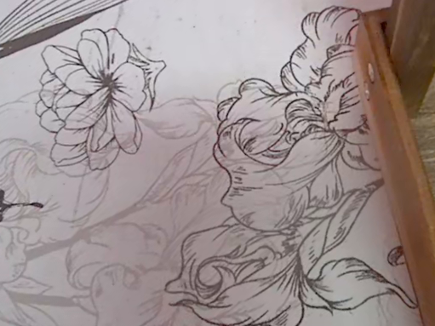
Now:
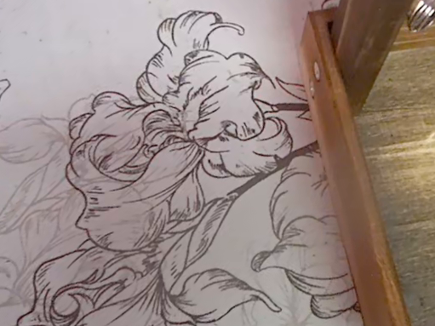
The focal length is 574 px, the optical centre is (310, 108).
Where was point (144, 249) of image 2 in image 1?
[283, 231]
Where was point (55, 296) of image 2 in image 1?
[200, 266]
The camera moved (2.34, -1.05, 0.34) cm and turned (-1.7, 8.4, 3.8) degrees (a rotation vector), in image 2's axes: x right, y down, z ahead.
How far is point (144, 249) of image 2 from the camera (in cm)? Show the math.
Same point in image 1: (283, 231)
Lens distortion: small, but non-square pixels can throw off triangulation
Depth by eye ≈ 22.1 cm
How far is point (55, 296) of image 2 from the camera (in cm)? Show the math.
Same point in image 1: (200, 266)
Lens distortion: small, but non-square pixels can throw off triangulation
Depth by eye ≈ 21.1 cm
